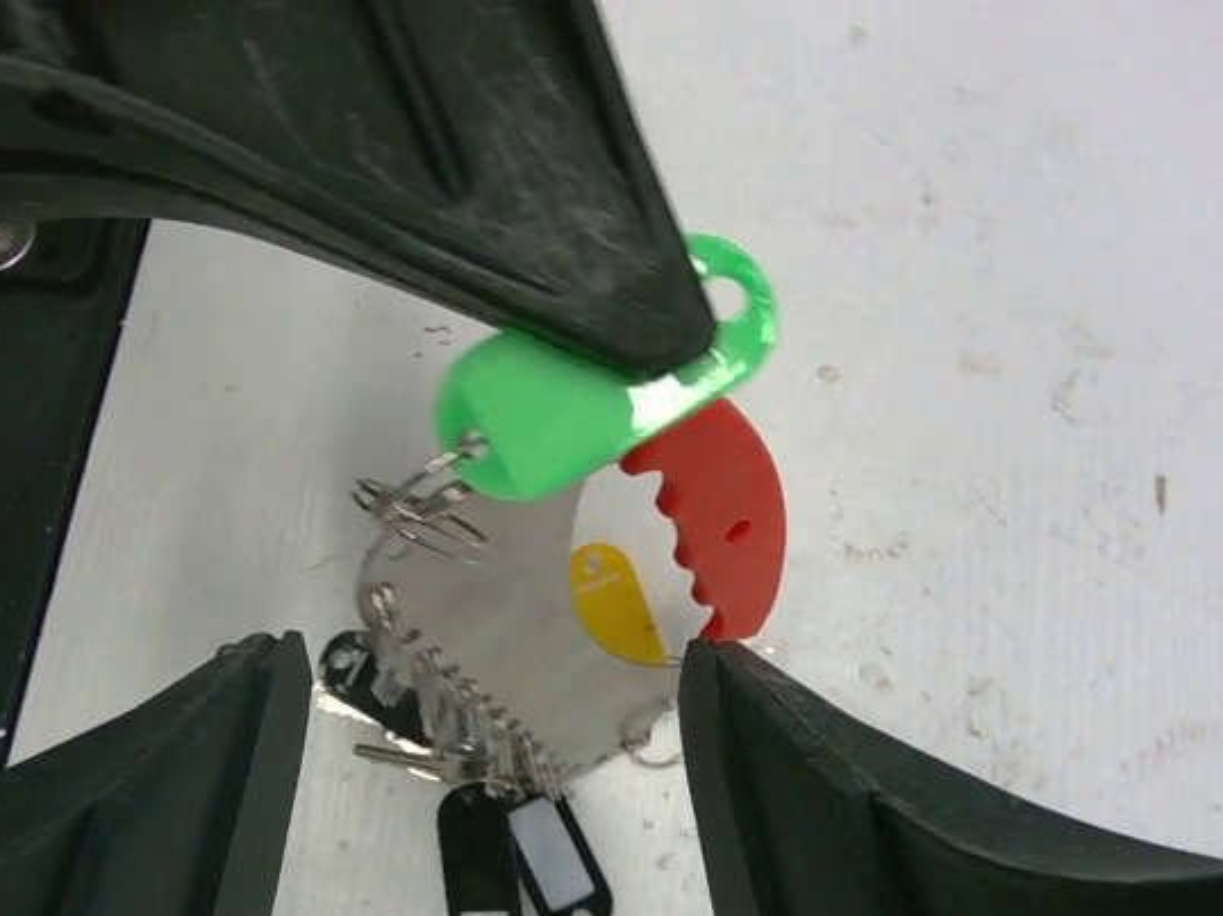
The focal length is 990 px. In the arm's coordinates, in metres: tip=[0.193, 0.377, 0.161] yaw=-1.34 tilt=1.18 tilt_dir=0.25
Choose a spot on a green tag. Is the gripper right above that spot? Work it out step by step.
Green tag: at (560, 419)
Where the gripper would land: (512, 758)
Offset right in the picture ≈ 0.010 m
Offset up in the picture ≈ 0.026 m
Picture right, in the arm's axes = (cos(yaw), sin(yaw)) = (cos(-1.34), sin(-1.34)) = (0.229, -0.973)
Picture up, in the arm's axes = (-sin(yaw), cos(yaw)) = (0.973, 0.229)
Move = offset right · picture right + offset up · picture up = 0.010 · (0.229, -0.973) + 0.026 · (0.973, 0.229) = (0.028, -0.004) m
Goal = tip + move = (0.193, 0.377) + (0.028, -0.004) = (0.221, 0.373) m
Length of the move = √(0.028² + (-0.004)²) = 0.028 m
Lined up (within 0.02 m)? 0.028 ≥ 0.02, so no
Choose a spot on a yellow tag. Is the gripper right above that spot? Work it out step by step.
Yellow tag: at (612, 608)
Where the gripper would land: (512, 758)
Offset right in the picture ≈ 0.031 m
Offset up in the picture ≈ 0.044 m
Picture right, in the arm's axes = (cos(yaw), sin(yaw)) = (cos(-1.34), sin(-1.34)) = (0.229, -0.973)
Picture up, in the arm's axes = (-sin(yaw), cos(yaw)) = (0.973, 0.229)
Move = offset right · picture right + offset up · picture up = 0.031 · (0.229, -0.973) + 0.044 · (0.973, 0.229) = (0.050, -0.020) m
Goal = tip + move = (0.193, 0.377) + (0.050, -0.020) = (0.243, 0.357) m
Length of the move = √(0.050² + (-0.020)²) = 0.054 m
Lined up (within 0.02 m)? 0.054 ≥ 0.02, so no
